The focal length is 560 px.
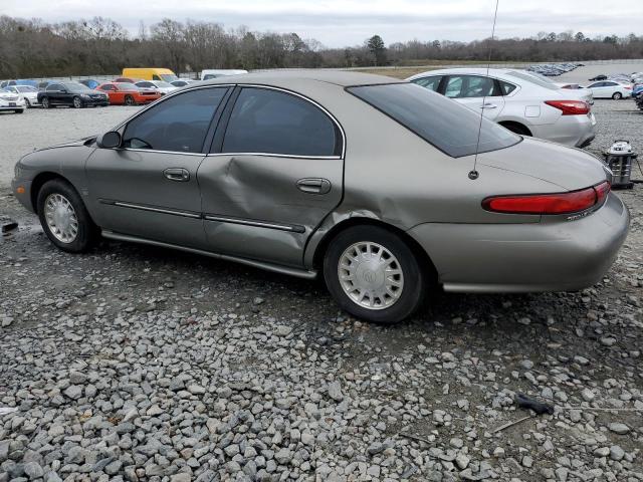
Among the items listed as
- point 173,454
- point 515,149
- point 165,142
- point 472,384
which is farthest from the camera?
point 165,142

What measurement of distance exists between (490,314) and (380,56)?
5696cm

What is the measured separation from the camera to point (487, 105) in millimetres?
8500

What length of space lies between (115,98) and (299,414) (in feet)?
112

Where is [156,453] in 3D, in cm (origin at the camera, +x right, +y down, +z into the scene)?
(-74, 95, 250)

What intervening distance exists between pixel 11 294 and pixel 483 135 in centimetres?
359

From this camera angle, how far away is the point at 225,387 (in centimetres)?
297

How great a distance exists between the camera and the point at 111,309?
389 centimetres

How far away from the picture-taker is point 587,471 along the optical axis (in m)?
2.33

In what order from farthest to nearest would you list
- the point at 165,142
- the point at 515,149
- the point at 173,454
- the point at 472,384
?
the point at 165,142 > the point at 515,149 > the point at 472,384 > the point at 173,454

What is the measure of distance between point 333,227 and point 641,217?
3.98m

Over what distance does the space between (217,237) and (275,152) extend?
774mm

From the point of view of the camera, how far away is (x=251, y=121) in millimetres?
3867

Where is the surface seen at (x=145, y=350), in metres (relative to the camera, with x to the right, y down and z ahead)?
(-1.05, 0.66, 3.34)

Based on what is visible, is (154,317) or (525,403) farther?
(154,317)

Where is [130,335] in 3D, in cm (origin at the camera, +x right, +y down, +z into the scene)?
(-120, 60, 352)

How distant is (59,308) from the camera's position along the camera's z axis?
3.91 m

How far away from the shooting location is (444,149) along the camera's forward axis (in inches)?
129

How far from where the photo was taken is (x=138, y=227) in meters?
4.45

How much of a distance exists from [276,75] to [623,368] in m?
2.88

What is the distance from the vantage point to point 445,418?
8.82 feet

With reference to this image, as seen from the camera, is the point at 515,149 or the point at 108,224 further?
the point at 108,224

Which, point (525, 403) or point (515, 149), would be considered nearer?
point (525, 403)
